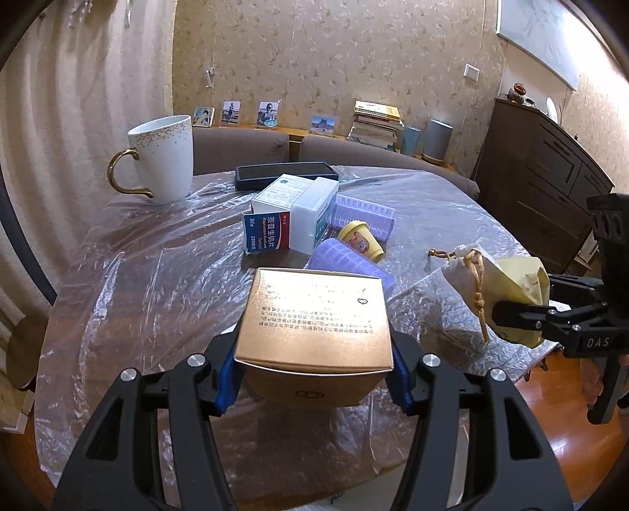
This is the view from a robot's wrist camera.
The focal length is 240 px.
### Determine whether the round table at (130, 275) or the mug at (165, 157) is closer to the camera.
the round table

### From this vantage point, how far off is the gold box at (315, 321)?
9.5 centimetres

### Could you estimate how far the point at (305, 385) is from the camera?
9.0 centimetres

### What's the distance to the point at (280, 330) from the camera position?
9.1 centimetres

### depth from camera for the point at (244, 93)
117.8 centimetres

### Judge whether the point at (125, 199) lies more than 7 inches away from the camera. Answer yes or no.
yes

